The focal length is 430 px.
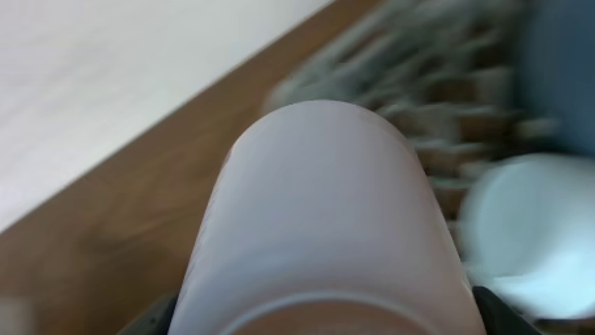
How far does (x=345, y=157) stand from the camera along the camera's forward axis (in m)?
0.099

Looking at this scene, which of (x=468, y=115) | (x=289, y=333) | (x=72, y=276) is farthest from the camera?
(x=72, y=276)

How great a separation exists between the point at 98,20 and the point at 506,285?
43.8 centimetres

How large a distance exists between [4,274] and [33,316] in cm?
9.4

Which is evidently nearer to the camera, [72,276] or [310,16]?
[310,16]

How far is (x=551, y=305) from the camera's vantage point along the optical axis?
0.839 ft

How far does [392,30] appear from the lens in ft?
1.298

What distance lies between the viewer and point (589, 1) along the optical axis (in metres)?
0.291

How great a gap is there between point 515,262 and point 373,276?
0.781ft

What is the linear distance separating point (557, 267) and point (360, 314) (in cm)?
23.3

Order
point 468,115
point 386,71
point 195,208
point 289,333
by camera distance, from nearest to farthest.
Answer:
point 289,333 < point 468,115 < point 386,71 < point 195,208

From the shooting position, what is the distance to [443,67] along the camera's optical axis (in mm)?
396

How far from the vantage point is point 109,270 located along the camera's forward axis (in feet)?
1.813

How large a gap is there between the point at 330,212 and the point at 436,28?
0.369 m

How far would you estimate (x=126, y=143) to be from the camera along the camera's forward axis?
605 mm

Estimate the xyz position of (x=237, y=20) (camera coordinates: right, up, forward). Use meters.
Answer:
(-0.068, 0.170, 0.498)

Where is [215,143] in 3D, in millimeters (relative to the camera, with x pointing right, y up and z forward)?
(-100, 30, 538)

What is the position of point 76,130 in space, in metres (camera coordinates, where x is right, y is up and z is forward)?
(-0.275, 0.047, 0.553)

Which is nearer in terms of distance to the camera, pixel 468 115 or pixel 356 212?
pixel 356 212

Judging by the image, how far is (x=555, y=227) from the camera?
246mm

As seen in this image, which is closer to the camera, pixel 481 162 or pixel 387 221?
pixel 387 221

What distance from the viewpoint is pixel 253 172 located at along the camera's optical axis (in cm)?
10.3

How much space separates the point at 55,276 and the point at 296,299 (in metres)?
0.624
